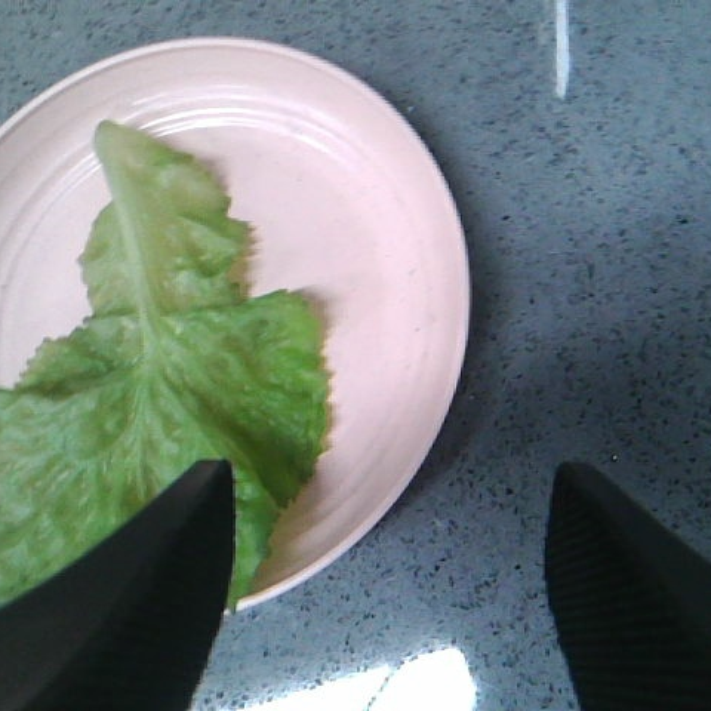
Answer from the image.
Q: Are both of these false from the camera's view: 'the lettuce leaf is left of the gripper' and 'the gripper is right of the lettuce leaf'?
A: no
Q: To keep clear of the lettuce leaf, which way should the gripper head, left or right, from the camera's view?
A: right
